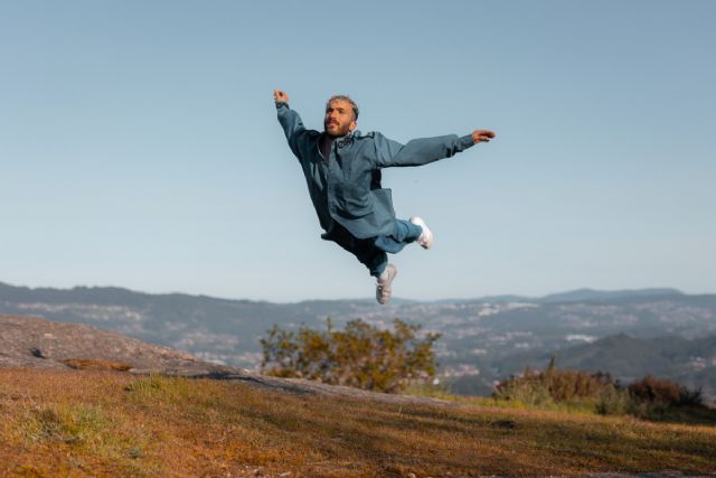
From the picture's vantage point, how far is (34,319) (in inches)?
815

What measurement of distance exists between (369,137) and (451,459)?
3.80 metres

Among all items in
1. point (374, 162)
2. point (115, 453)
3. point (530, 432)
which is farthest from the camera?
point (530, 432)

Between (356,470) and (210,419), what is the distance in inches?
103

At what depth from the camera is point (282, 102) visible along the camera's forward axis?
10953 mm

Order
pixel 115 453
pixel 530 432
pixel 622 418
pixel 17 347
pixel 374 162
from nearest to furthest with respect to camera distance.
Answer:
pixel 115 453 < pixel 374 162 < pixel 530 432 < pixel 17 347 < pixel 622 418

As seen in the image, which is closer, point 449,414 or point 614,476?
point 614,476

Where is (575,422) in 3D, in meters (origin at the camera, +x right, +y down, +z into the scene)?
(3.87, 3.26, 15.39)

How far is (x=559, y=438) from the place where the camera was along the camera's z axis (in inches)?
492

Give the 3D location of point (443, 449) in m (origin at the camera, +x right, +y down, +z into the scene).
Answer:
(1.05, 2.58, 10.63)

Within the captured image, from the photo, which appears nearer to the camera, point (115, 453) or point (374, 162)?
point (115, 453)

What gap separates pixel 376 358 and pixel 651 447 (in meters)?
14.6

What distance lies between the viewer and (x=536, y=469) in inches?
385

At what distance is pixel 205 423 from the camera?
10.5m

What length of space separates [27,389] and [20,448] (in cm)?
399

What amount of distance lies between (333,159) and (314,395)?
636 centimetres

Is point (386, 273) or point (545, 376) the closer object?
point (386, 273)

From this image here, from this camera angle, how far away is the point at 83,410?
896 centimetres

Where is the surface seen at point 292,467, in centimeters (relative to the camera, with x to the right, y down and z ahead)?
(-68, 238, 902)

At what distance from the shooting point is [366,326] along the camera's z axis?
2695 centimetres

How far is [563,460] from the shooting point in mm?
10555

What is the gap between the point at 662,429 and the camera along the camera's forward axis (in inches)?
589

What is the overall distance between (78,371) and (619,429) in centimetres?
930
